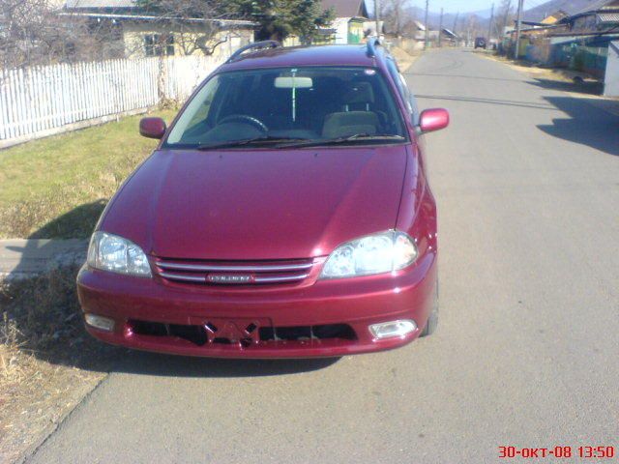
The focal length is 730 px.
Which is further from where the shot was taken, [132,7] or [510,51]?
[510,51]

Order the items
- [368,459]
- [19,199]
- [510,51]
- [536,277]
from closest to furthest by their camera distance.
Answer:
[368,459] < [536,277] < [19,199] < [510,51]

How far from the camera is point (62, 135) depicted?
13.1 meters

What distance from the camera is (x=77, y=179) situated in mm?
8992

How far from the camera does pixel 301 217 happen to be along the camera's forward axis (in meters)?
3.74

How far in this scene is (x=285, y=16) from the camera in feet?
90.4

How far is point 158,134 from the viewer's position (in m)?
5.32

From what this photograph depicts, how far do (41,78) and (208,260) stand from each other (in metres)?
10.7

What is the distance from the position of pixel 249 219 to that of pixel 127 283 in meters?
0.69

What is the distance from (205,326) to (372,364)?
3.50ft

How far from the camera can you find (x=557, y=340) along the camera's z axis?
4.41 m

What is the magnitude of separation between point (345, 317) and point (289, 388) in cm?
62

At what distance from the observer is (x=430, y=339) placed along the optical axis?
4.45 metres

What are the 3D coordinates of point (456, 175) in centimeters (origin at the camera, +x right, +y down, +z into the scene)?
(192, -74, 952)

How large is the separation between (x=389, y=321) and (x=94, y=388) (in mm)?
1640

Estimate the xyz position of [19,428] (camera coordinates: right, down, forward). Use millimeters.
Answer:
(-1415, 961, 3559)

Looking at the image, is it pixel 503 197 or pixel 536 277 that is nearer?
pixel 536 277

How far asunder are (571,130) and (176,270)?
12.1m

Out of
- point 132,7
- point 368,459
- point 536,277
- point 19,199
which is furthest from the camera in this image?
point 132,7

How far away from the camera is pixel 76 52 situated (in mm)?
16781

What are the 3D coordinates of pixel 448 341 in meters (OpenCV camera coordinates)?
(0.84, 0.67, 4.43)

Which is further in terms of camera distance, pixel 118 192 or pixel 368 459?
pixel 118 192

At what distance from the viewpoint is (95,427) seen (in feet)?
11.6
